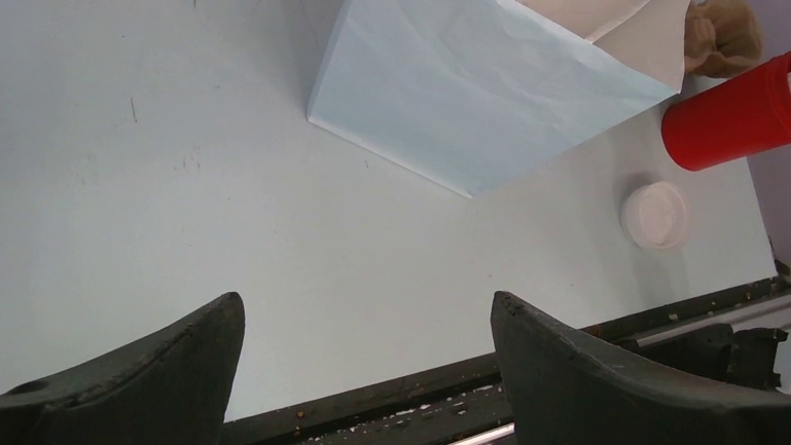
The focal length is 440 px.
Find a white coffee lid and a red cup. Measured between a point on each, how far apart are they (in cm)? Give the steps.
White coffee lid: at (655, 220), depth ≈ 58.4 cm
Red cup: at (736, 120), depth ≈ 55.2 cm
Gap in the image plane ≈ 14.9 cm
Depth gap = 58.4 − 55.2 = 3.2 cm
Distance = √(gap in the image plane² + depth gap²) = √(14.9² + 3.2²) = 15.2 cm
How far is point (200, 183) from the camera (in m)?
0.439
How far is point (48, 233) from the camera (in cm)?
39.5
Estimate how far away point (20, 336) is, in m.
0.379
